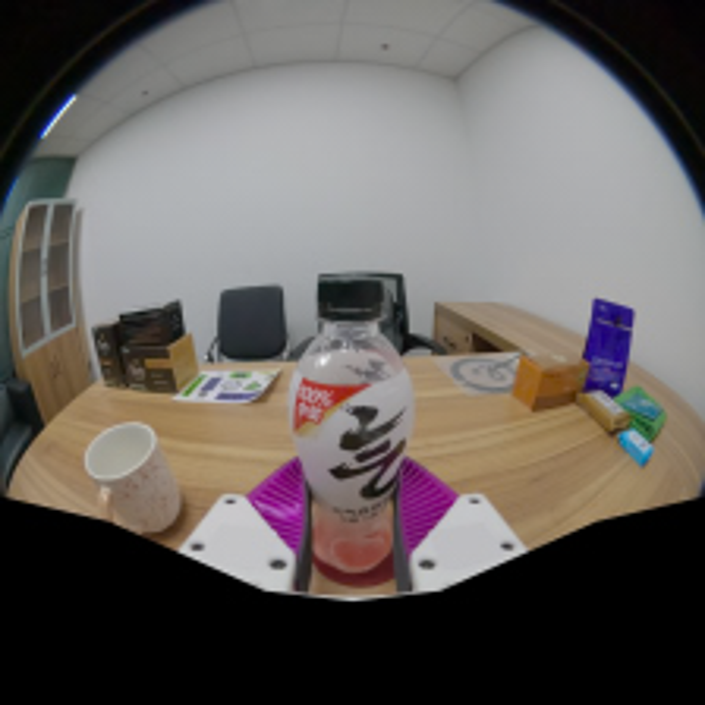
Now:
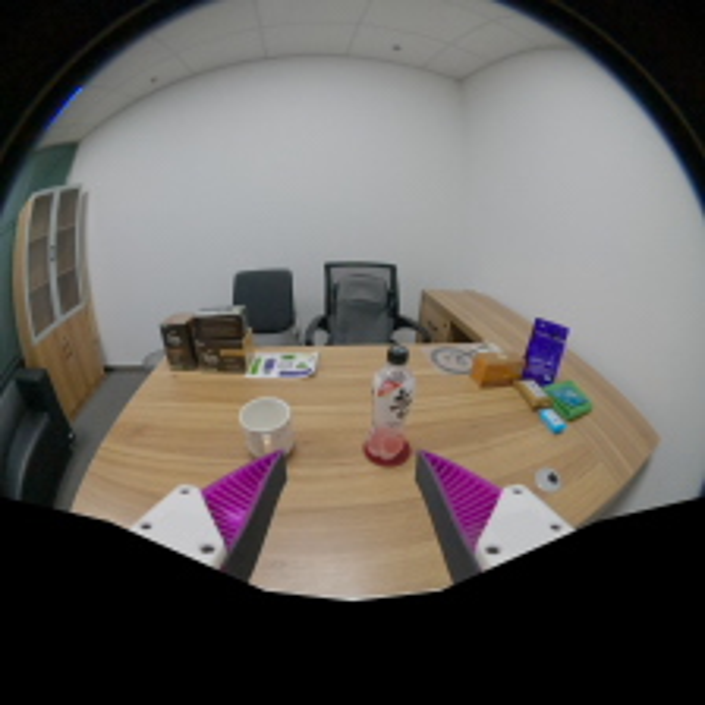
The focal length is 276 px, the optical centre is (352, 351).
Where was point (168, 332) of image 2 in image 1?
[98, 337]
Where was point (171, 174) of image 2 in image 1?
[160, 189]
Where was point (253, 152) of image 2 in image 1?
[241, 162]
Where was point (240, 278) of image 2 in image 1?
[225, 296]
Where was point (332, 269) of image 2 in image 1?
[326, 281]
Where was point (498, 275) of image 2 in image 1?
[522, 279]
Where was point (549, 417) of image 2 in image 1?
[634, 441]
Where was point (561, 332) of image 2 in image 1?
[627, 315]
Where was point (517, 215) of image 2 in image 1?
[536, 206]
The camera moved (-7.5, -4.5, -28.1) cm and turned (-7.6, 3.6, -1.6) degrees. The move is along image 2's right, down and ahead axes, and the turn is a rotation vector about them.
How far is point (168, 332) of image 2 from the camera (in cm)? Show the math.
Same point in image 1: (98, 337)
Lens distortion: too large to triangulate
Estimated depth ≈ 63.9 cm
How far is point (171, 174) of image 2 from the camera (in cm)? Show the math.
Same point in image 1: (160, 189)
Lens distortion: too large to triangulate
Estimated depth ≈ 129.7 cm
